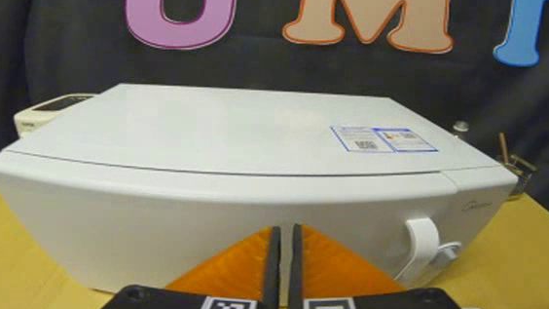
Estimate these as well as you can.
Please determine how far apart the surface at (106, 47) and the surface at (452, 289) are. Report lengths in cm. Digits only.
83.5
For the log: distance between the surface at (534, 64) and the surface at (278, 32)? Report lengths in cm. Digits only.
59.1
Compute the depth of the surface at (470, 12) in camera coordinates. Report lengths in cm. Digits only.
48.6
